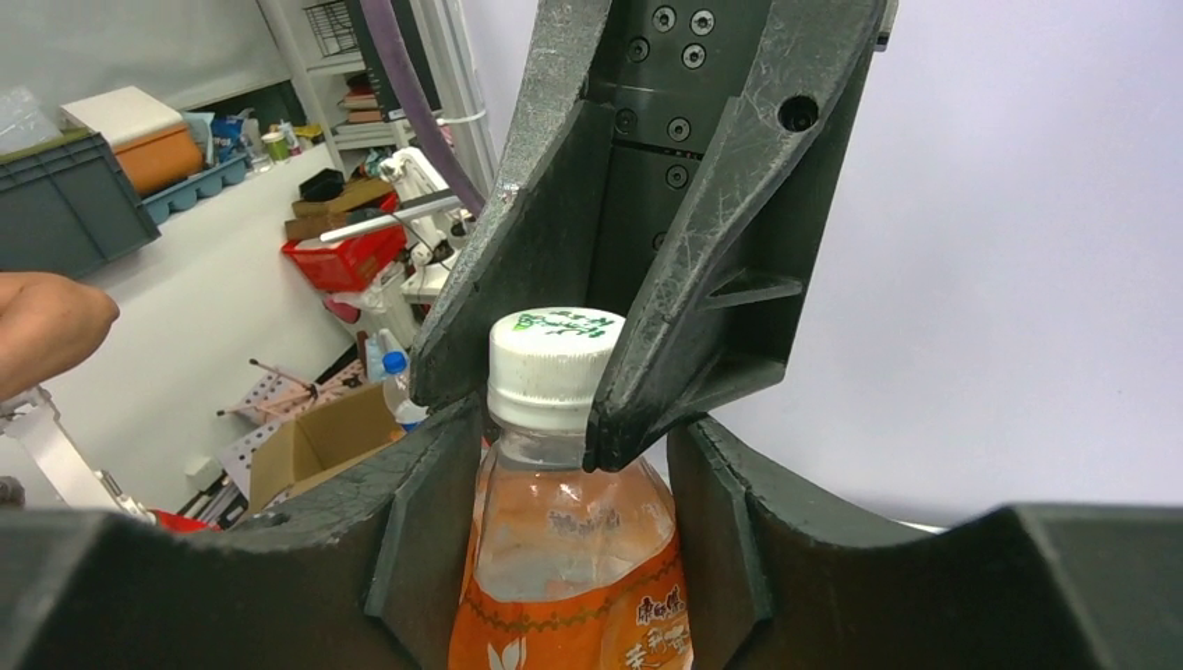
Reading the image line by line, starting at the top like a page of text, which of the slim orange bottle near (572, 603) or the white cap near (553, 342) comes later? the slim orange bottle
Cutting away the image from the bottom up, is the slim orange bottle near (572, 603) gone before the white cap near (553, 342)? yes
